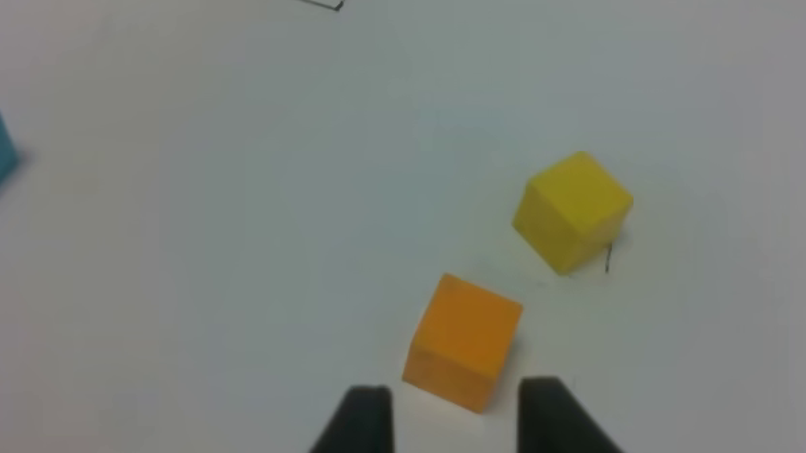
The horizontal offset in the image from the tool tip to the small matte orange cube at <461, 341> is 22 mm to the right.
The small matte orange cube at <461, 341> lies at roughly 359 mm from the camera.
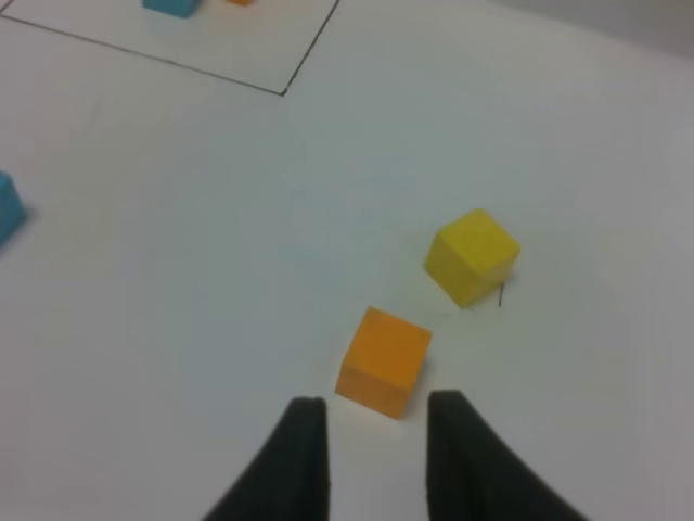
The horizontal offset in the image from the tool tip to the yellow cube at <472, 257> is 82 mm to the right.
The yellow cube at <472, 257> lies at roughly 409 mm from the camera.
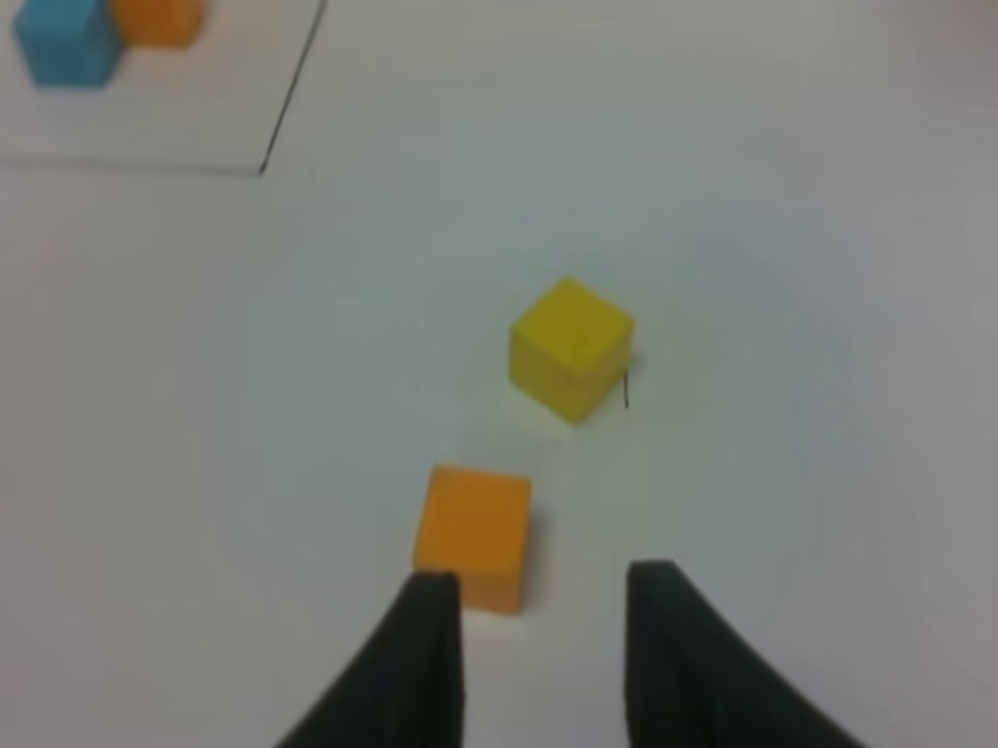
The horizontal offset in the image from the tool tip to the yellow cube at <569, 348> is 35 mm to the right.
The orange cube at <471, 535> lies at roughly 359 mm from the camera.
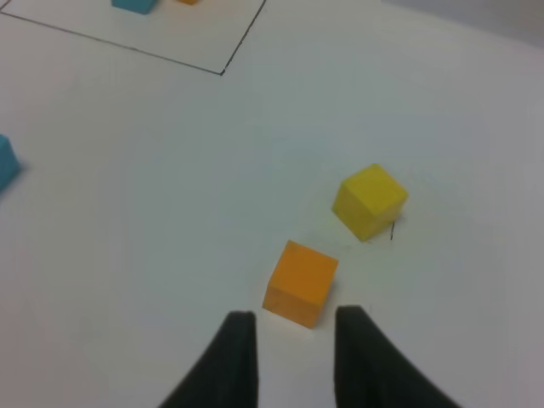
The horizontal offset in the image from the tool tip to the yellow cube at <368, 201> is 81 mm to the right.
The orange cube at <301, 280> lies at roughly 361 mm from the camera.
